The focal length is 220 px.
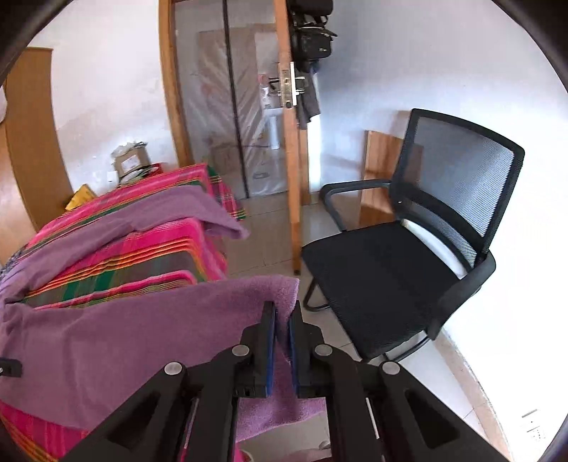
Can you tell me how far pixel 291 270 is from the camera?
119.8cm

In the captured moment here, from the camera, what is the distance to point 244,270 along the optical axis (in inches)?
48.06

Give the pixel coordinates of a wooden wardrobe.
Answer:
[31, 177]

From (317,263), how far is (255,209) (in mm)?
1214

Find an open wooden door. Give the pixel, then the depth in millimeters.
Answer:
(287,142), 774 millimeters

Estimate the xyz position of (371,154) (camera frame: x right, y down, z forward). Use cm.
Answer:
(40.7, -36.6, 92.7)

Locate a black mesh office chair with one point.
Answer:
[391,266]

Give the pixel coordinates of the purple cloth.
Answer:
(141, 320)

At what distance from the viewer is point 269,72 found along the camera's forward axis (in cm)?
141.0

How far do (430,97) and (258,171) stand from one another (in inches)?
59.87

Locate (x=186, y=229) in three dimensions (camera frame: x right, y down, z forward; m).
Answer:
(-0.141, -0.004, 0.296)

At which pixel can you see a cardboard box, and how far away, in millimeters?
[127, 160], 1080 millimeters

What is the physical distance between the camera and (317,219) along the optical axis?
1.596 metres

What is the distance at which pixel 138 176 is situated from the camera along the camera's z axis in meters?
1.094

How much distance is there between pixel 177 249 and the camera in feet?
0.844

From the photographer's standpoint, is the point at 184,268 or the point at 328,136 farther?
the point at 328,136

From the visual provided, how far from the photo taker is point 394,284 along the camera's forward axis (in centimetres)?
56.2

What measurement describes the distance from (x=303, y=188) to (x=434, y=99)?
1.228m

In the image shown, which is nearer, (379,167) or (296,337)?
(296,337)

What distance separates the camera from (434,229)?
660 mm

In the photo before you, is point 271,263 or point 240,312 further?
point 271,263

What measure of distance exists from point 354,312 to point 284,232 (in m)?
1.030
